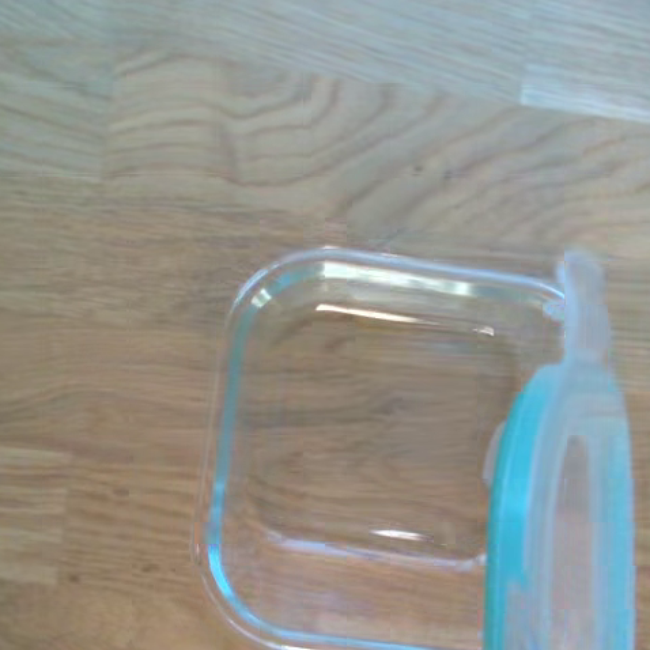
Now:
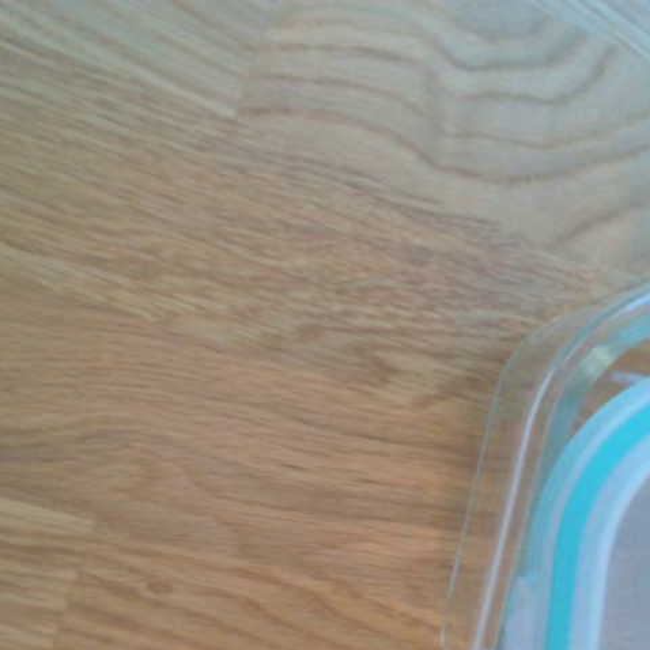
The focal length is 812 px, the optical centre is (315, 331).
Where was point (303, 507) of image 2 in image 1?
[203, 422]
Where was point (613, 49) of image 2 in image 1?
[340, 81]
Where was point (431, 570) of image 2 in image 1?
[302, 451]
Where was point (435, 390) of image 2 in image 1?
[275, 329]
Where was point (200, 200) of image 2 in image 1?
[91, 237]
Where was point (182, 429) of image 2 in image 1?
[112, 384]
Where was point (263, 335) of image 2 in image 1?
[150, 314]
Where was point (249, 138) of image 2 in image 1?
[113, 192]
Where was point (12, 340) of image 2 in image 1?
out of view
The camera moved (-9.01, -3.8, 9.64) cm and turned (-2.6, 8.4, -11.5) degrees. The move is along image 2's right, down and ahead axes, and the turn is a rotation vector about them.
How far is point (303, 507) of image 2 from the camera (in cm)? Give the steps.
Same point in image 1: (203, 422)
Lens distortion: small
Without the rotation = (203, 422) rotated by (2.6, -8.4, 11.5) degrees = (67, 350)
Disparity in x = 67 - 303 = -236 px
Pixels from centre = 67 - 315 = -248 px
Depth = (focal length * move right - pixels from centre * move ahead) / disparity = (812 * (-9.01) - (-248) * 9.64) / (-236) = (-7316.12 - (-2390.72)) / (-236) = -4925.4 / (-236) = 20.9 cm
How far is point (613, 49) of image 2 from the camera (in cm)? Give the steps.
Same point in image 1: (340, 81)
Lens distortion: small
Without the rotation = (340, 81) rotated by (2.6, -8.4, 11.5) degrees = (275, 38)
Disparity in x = 275 - 613 = -338 px
Pixels from centre = 275 - 315 = -40 px
Depth = (focal length * move right - pixels from centre * move ahead) / disparity = (812 * (-9.01) - (-40) * 9.64) / (-338) = (-7316.12 - (-385.6)) / (-338) = -6930.52 / (-338) = 20.5 cm
